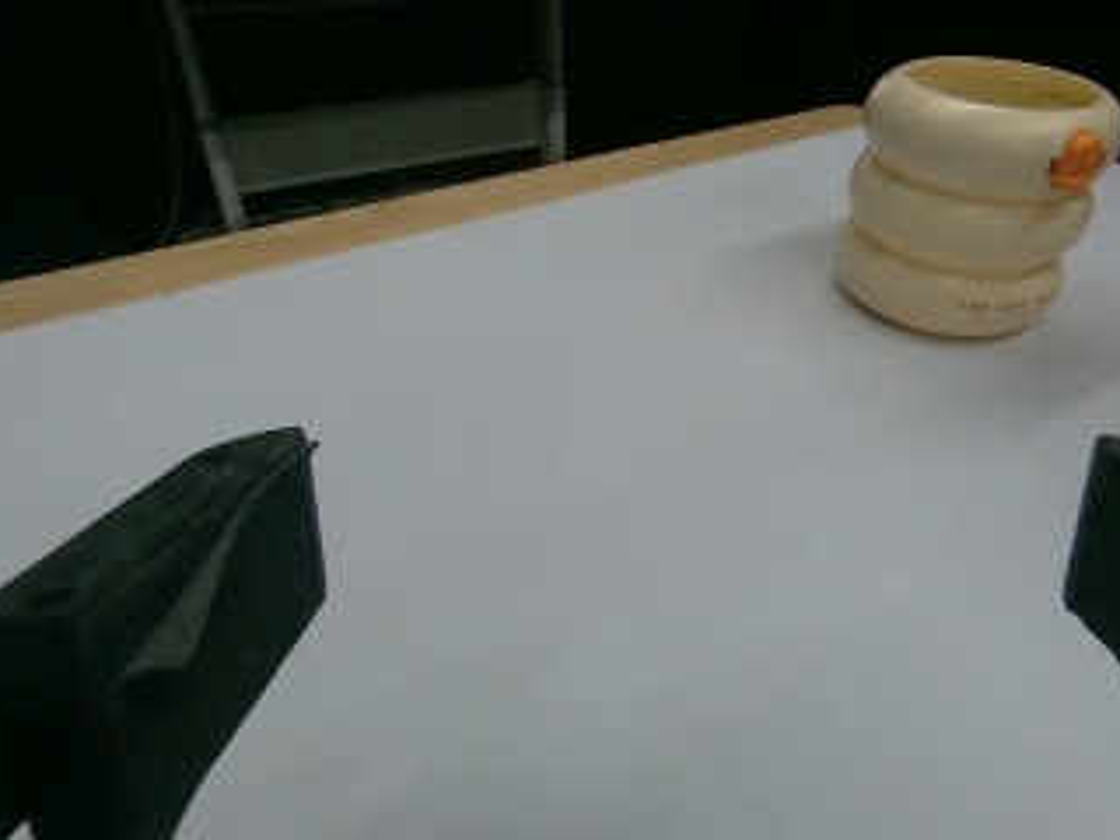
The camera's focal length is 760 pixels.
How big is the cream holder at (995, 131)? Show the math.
Physical size ≈ 12.6 cm
Edges: (953, 332), (1007, 61)
Apparent size = sqrt((1007 - 953)^2 + (332 - 61)^2) = 276 px
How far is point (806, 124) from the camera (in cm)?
64.4
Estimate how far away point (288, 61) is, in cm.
146.2
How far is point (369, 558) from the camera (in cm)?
23.0
